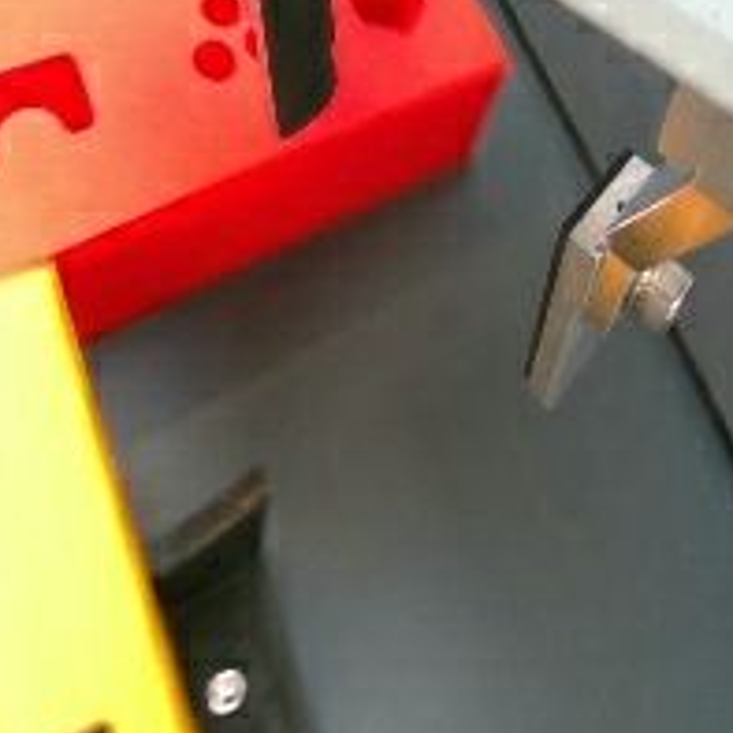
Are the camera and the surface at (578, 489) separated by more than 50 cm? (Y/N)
N
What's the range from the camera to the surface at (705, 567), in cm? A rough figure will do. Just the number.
24
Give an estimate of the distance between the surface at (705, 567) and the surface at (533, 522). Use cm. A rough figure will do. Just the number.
8
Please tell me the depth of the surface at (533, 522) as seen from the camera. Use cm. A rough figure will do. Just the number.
24
